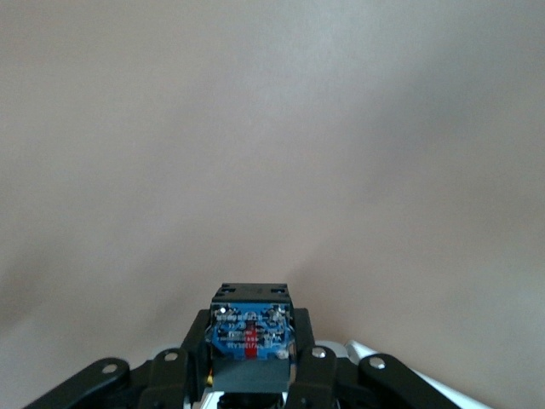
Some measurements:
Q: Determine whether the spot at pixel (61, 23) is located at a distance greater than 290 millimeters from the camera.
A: Yes
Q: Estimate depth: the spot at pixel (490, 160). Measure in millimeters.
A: Approximately 420 millimeters
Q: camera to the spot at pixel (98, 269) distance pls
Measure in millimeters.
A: Approximately 413 millimeters
